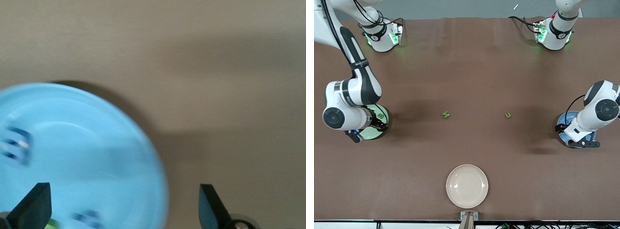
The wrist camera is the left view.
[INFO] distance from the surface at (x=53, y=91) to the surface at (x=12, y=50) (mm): 59
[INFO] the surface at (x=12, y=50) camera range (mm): 223
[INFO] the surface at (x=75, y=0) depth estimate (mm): 210
